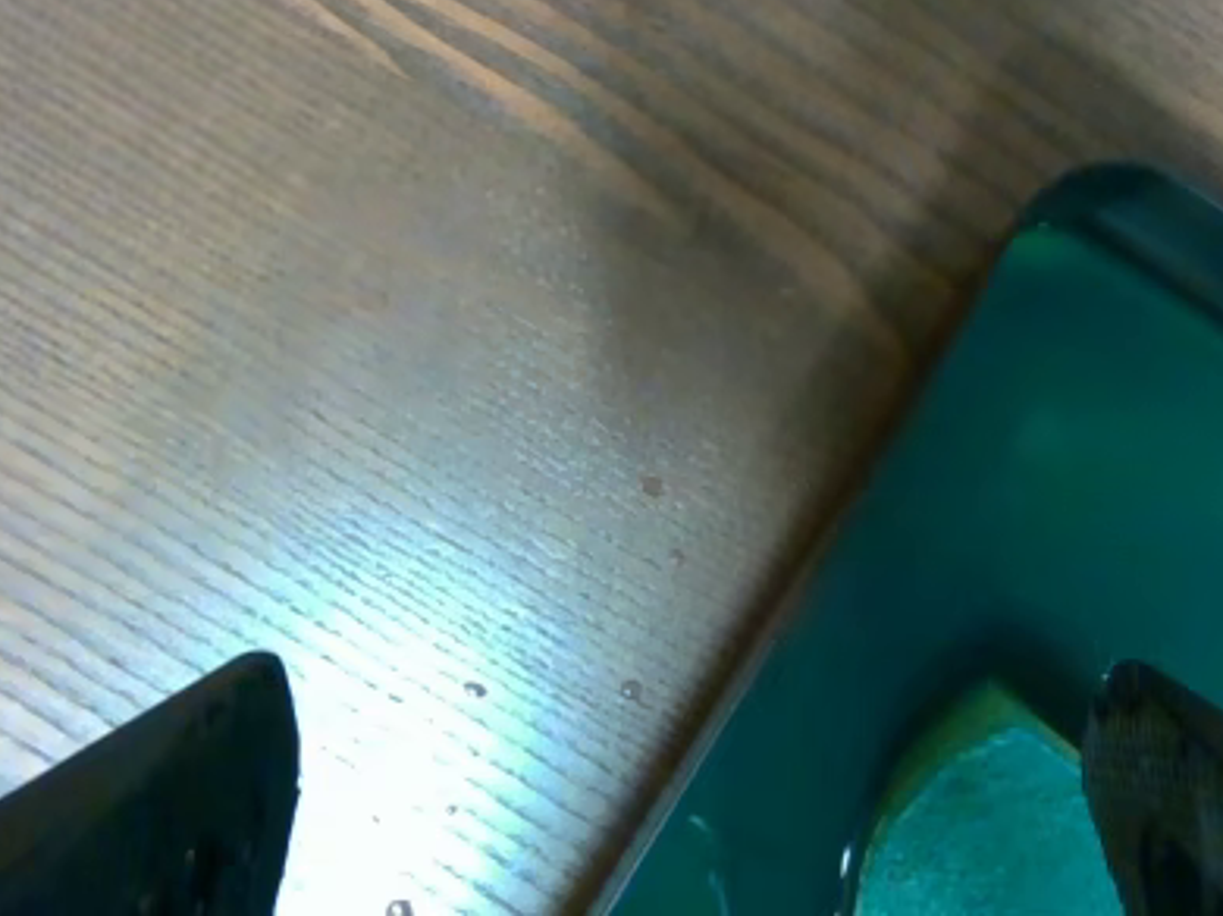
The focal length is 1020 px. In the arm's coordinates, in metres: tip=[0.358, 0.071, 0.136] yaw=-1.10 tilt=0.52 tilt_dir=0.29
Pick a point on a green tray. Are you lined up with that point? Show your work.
Green tray: pixel (1205, 487)
Going straight down, the gripper lands at: (626, 529)
Offset right in the picture ≈ 0.143 m
Offset up in the picture ≈ 0.010 m
Picture right, in the arm's axes = (cos(yaw), sin(yaw)) = (cos(-1.10), sin(-1.10)) = (0.454, -0.891)
Picture up, in the arm's axes = (-sin(yaw), cos(yaw)) = (0.891, 0.454)
Move = offset right × picture right + offset up × picture up = 0.143 × (0.454, -0.891) + 0.010 × (0.891, 0.454) = (0.074, -0.123) m
Target = tip + move = (0.358, 0.071) + (0.074, -0.123) = (0.432, -0.052) m
Distance to move = √(0.074² + (-0.123)²) = 0.144 m
Lined up (within 0.02 m)? 0.144 ≥ 0.02, so no
